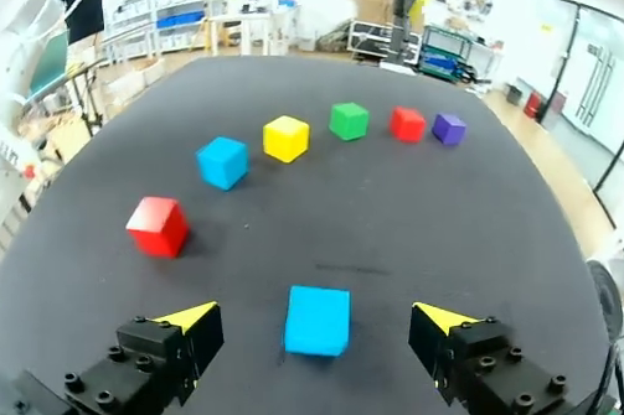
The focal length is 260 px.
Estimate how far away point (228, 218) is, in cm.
19.3
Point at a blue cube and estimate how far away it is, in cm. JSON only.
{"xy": [318, 320], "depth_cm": 12.0}
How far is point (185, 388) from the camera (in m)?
0.06
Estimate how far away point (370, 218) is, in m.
0.21
